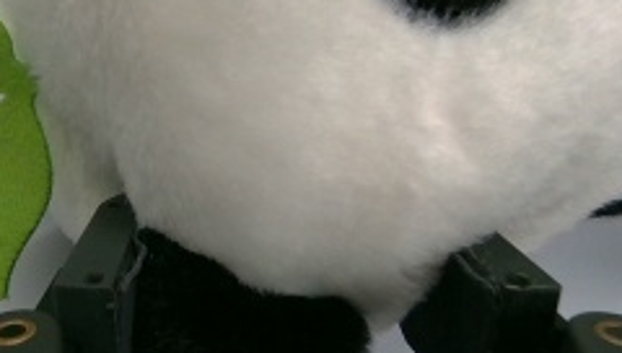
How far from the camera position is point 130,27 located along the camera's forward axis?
0.267ft

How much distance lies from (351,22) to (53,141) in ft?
0.192

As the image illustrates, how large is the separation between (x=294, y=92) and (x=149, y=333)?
4.3 centimetres

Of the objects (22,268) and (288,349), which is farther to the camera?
(22,268)

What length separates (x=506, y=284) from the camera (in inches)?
3.04

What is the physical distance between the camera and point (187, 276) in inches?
3.27

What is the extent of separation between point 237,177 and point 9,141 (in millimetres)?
44

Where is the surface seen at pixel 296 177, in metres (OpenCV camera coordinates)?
(-0.003, 0.000, 0.093)

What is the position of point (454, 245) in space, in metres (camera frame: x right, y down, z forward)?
(0.021, 0.010, 0.087)

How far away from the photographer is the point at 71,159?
100 millimetres

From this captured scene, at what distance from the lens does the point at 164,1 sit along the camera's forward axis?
0.290 ft

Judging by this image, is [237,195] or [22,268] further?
[22,268]

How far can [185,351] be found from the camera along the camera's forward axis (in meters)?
0.080

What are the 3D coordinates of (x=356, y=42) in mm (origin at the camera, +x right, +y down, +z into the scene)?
(7, -21, 94)

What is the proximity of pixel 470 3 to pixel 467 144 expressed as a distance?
0.023 m

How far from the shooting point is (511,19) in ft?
0.325

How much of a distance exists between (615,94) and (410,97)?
1.45 inches

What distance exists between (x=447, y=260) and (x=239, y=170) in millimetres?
35

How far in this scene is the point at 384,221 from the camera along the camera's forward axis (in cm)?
8.3

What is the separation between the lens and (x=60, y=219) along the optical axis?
0.378ft

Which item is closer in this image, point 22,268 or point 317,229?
point 317,229
